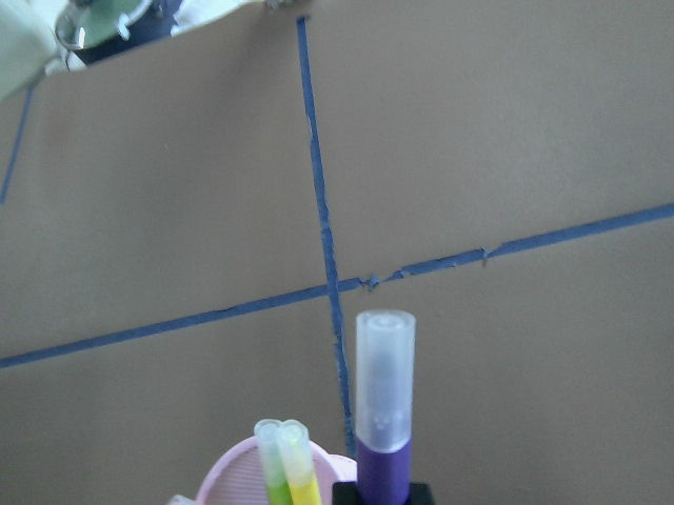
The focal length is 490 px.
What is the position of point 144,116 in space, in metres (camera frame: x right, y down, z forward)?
(-0.230, -0.161, 0.579)

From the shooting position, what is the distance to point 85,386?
17.11 inches

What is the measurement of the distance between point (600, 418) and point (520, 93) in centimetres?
27.9

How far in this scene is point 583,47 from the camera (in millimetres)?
437

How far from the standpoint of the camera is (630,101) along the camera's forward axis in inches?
15.78

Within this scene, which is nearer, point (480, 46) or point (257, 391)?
point (257, 391)

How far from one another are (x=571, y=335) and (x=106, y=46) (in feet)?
2.35

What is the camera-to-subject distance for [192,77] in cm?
58.5

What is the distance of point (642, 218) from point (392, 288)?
191 mm

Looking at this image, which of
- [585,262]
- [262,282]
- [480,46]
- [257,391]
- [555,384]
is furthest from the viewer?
[480,46]

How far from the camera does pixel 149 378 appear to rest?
419mm

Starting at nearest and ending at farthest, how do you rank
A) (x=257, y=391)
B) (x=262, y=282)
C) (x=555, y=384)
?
(x=555, y=384) → (x=257, y=391) → (x=262, y=282)

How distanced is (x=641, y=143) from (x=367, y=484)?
368 millimetres

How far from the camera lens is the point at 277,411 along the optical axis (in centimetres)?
37.2

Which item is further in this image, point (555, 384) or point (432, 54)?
point (432, 54)

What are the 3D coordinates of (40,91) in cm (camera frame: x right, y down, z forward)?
(-41.2, -22.2, 67.1)

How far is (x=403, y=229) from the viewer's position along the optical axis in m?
0.41

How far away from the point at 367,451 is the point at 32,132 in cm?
67.9

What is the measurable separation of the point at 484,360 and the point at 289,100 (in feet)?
1.10

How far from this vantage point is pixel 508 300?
1.175ft

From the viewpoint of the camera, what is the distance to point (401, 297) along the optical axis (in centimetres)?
38.3

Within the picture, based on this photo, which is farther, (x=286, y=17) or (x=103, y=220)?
(x=286, y=17)

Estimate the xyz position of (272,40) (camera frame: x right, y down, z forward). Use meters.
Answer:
(-0.077, -0.247, 0.570)
